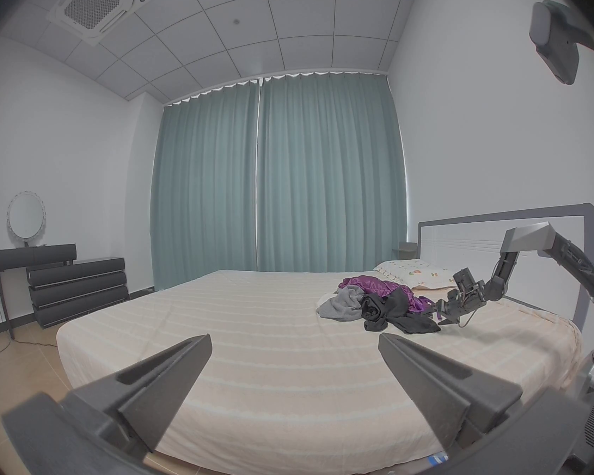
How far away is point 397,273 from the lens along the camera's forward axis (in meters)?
1.18

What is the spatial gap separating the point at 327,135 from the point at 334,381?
2200mm

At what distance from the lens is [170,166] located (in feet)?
7.02

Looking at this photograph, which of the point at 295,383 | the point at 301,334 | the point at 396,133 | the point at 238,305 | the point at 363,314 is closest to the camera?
the point at 295,383

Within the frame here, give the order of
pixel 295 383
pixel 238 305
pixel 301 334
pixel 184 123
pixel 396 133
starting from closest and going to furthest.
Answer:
pixel 295 383 → pixel 301 334 → pixel 238 305 → pixel 396 133 → pixel 184 123

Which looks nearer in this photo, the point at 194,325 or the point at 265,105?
the point at 194,325

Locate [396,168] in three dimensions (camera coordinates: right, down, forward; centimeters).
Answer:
(111.8, -79.1, 184.4)

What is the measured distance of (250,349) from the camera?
0.47 metres

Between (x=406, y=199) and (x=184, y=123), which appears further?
(x=184, y=123)

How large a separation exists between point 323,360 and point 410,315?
0.41m

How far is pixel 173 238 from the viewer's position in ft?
7.00

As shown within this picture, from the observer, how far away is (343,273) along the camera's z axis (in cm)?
157.5

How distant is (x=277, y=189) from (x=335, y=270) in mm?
1084

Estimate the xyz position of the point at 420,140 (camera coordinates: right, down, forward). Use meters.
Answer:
(1.165, -0.935, 1.418)

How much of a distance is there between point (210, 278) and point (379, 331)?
126.0 centimetres

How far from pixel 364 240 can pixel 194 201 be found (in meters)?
2.09

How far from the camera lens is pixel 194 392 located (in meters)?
0.27

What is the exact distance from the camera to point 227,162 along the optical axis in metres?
2.05

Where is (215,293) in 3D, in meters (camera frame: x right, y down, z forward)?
(-0.474, 0.320, 0.975)

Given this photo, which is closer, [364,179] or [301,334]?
[301,334]

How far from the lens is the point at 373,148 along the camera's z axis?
1.87 m

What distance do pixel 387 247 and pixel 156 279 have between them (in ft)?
10.11

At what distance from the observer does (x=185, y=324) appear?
0.58 metres
